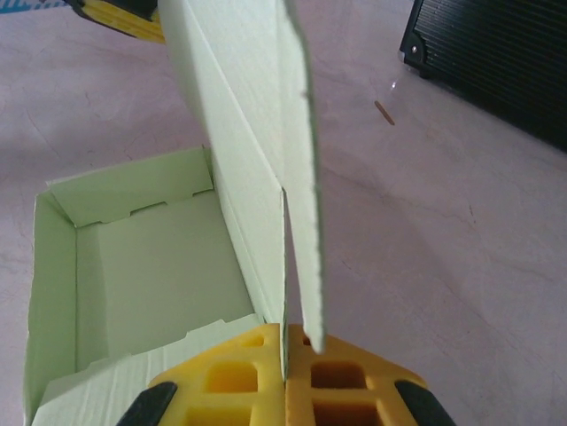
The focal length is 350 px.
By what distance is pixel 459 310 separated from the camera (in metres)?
0.214

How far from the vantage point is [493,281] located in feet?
0.749

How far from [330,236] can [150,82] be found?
10.04 inches

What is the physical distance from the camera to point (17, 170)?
272 mm

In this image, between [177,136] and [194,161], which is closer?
[194,161]

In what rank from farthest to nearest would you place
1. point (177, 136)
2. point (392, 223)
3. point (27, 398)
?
point (177, 136), point (392, 223), point (27, 398)

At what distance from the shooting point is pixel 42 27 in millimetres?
426

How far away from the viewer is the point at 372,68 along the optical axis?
39.9cm

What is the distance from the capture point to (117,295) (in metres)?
0.209

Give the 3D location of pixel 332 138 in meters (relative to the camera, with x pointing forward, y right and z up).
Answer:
(0.315, 0.048, 0.068)

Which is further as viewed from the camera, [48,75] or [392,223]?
[48,75]

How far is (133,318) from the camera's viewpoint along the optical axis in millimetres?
201

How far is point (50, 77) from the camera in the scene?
35.7 centimetres

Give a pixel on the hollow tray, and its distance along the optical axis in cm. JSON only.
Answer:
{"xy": [134, 276], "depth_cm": 21.7}

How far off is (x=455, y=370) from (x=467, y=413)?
21 mm

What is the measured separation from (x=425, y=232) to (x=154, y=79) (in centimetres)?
30.5

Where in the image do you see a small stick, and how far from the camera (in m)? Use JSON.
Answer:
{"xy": [384, 112], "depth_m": 0.345}

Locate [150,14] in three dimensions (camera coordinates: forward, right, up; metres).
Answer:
(0.193, -0.072, 0.111)

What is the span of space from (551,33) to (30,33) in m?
0.538
